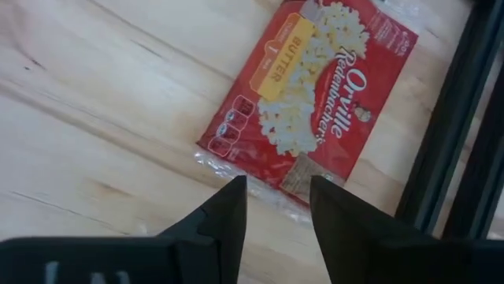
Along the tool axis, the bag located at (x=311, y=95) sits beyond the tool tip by 7 cm.
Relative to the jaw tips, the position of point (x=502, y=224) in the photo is lower.
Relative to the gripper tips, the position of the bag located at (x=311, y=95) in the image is higher.
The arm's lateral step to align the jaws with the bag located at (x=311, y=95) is 3 cm right.
